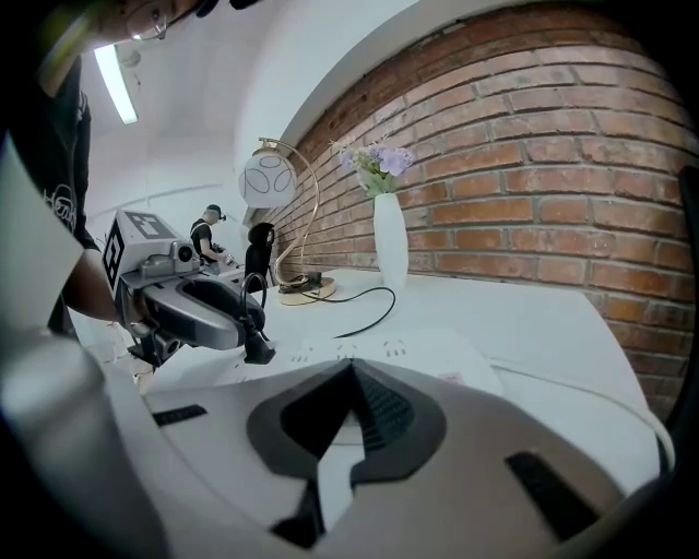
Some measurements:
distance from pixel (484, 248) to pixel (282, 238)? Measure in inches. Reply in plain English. It comes to 53.0 inches.
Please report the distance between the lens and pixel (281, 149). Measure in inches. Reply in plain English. 28.2 inches, roughly.
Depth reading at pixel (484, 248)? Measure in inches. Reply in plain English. Pixel (484, 248) sits about 12.1 inches away.
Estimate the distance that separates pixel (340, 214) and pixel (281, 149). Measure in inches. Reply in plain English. Roughly 21.8 inches in a straight line.
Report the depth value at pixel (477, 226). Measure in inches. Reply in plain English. Looks like 12.1 inches.
